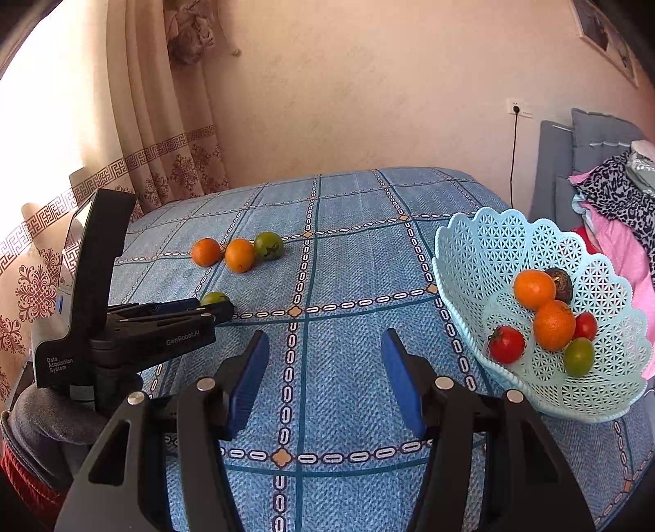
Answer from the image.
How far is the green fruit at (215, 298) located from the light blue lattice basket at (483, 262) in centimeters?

Approx. 24.9 cm

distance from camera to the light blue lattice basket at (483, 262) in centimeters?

Approx. 19.8 cm

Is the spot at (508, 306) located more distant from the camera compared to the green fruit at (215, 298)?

No

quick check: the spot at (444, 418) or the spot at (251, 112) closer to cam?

The spot at (444, 418)

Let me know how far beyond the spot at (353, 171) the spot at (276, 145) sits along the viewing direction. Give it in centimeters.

Approx. 52.4 cm

